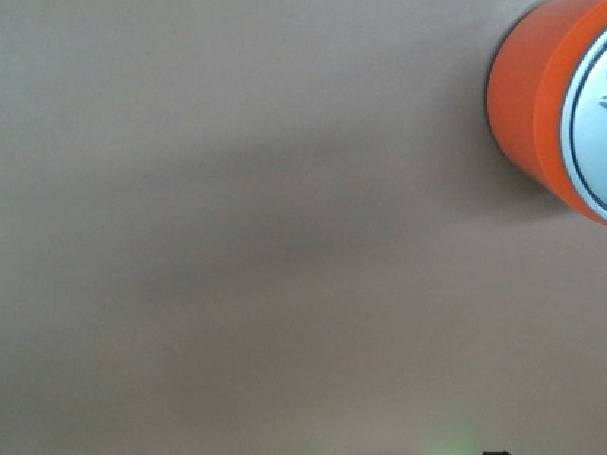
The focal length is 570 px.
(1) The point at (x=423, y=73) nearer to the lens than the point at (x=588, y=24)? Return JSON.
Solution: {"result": false}
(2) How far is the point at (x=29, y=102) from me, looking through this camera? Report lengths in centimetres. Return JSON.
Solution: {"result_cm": 60.0}
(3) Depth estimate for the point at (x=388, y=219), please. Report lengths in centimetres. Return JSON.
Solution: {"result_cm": 60.1}
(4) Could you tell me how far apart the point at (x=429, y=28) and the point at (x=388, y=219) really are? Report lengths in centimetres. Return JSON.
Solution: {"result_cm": 19.4}
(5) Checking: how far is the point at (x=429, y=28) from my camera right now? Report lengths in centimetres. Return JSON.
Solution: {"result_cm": 53.6}
